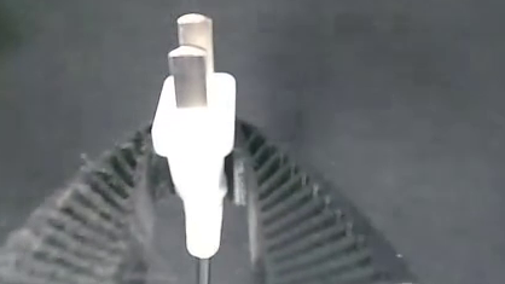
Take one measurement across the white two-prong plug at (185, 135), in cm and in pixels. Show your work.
Physical size ≈ 1.7 cm
Endpoints: (152, 133), (233, 138)
Apparent size = sqrt((233 - 152)^2 + (138 - 133)^2) = 81 px
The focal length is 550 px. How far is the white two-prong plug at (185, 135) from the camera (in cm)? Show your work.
Distance from the camera = focal length * physical size / apparent size = 550 * 1.7 / 81 = 11.5 cm
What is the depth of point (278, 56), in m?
0.150
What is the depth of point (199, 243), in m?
0.123
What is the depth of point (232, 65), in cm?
15.1
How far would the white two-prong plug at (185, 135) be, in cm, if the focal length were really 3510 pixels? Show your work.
Distance from the camera = focal length * physical size / apparent size = 3510 * 1.7 / 81 = 73.7 cm
